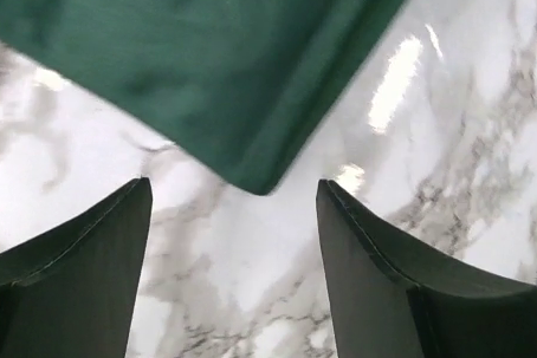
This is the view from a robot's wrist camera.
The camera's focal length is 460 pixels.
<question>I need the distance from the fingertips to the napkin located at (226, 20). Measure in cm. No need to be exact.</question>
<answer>9</answer>
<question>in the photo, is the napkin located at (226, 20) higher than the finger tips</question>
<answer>yes</answer>
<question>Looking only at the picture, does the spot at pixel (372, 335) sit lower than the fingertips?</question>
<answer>yes</answer>
